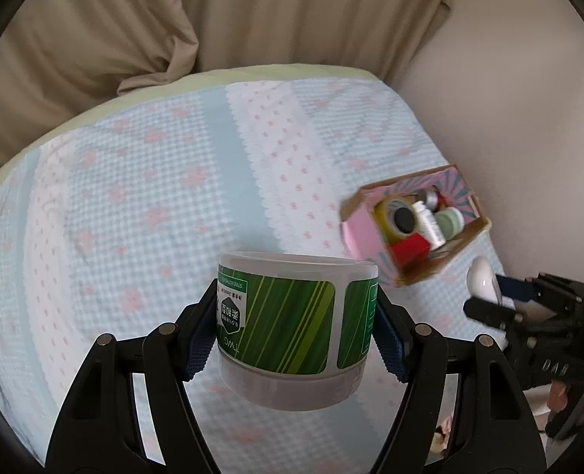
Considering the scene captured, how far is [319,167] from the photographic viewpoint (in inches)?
18.62

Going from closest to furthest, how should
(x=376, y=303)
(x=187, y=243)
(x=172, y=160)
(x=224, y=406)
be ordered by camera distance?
(x=376, y=303), (x=224, y=406), (x=187, y=243), (x=172, y=160)

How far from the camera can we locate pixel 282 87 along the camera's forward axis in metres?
0.54

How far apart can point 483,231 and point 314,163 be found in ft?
1.36

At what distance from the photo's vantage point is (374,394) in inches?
12.90

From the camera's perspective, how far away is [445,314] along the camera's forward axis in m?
0.41

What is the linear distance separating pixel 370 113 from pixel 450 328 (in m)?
0.60

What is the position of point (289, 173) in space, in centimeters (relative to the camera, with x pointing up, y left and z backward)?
(12.7, 0.6, -45.4)

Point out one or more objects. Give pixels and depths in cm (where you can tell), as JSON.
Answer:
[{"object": "green striped label", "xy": [292, 325], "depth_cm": 6.8}, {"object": "case", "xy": [482, 279], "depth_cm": 12.9}, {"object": "pale wall", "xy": [524, 105]}]

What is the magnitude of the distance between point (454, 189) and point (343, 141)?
0.997ft

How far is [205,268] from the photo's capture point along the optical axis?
36.1 cm

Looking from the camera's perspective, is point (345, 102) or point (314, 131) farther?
point (345, 102)

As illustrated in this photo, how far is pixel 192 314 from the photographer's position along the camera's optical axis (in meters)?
0.08

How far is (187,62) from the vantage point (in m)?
0.47

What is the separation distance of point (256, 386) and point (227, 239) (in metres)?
0.33

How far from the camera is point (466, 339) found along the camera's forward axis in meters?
0.39

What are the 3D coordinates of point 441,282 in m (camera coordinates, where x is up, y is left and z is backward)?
(-0.105, -0.328, -0.434)

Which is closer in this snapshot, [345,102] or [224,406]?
[224,406]
